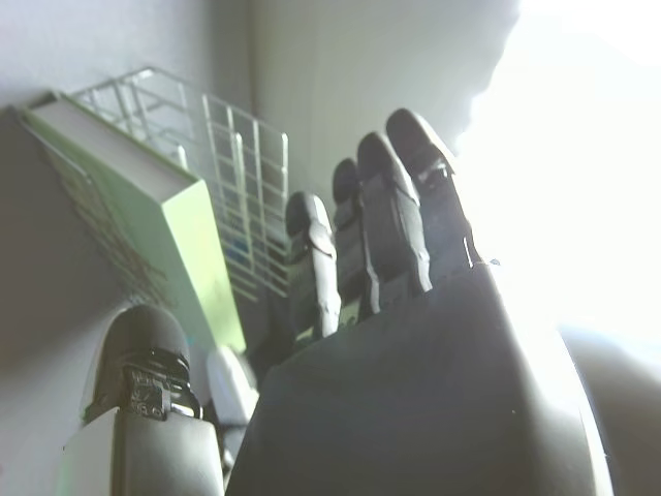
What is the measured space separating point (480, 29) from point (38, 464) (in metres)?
0.662

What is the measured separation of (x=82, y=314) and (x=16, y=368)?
6.9cm

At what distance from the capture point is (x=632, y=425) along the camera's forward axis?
2.007ft

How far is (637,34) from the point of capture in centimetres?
26.4

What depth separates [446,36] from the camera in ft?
1.024

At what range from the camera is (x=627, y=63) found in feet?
0.917

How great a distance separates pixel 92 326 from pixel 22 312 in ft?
0.250

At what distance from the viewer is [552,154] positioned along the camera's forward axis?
0.353 meters

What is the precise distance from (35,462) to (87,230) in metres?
0.296

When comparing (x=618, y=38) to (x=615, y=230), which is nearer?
(x=618, y=38)

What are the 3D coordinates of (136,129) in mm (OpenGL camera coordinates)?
(-194, 116, -304)

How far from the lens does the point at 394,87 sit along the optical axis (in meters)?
0.358

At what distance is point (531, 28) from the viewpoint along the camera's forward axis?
0.286 m

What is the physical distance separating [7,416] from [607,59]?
0.651 m

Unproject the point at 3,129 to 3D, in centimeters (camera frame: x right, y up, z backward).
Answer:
(-23.4, 8.6, -21.8)

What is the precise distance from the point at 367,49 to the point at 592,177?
0.900ft

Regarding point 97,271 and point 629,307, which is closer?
point 97,271

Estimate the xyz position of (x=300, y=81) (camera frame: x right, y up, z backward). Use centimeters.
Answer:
(-5.8, 20.5, -39.0)

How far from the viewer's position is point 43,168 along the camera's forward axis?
0.252 m

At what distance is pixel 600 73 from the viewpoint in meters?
0.291

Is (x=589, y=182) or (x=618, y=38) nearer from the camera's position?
(x=618, y=38)
